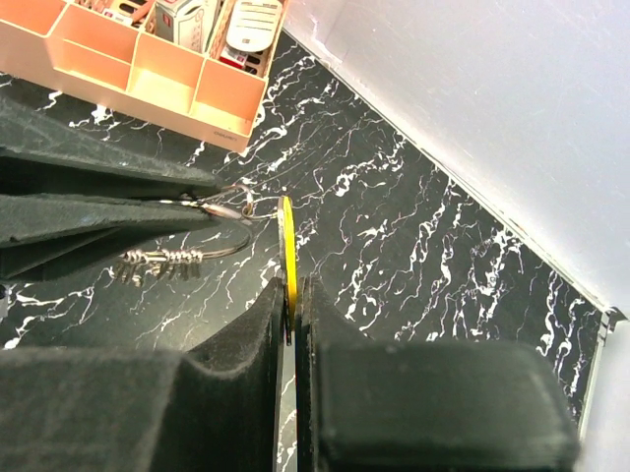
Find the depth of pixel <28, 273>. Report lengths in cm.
~15.0 cm
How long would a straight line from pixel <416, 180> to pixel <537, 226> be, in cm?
~25.7 cm
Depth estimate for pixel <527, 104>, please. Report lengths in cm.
~58.8 cm
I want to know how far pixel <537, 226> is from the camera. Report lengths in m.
~0.719 m
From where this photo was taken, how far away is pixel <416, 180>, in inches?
~26.5 in
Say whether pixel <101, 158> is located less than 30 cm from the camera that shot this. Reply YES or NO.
YES
